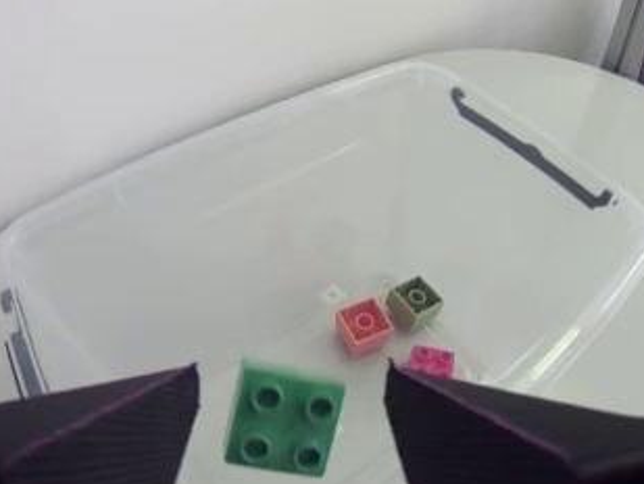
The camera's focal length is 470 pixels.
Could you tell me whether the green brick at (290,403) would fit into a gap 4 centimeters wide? yes
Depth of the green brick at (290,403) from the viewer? 12.1 centimeters
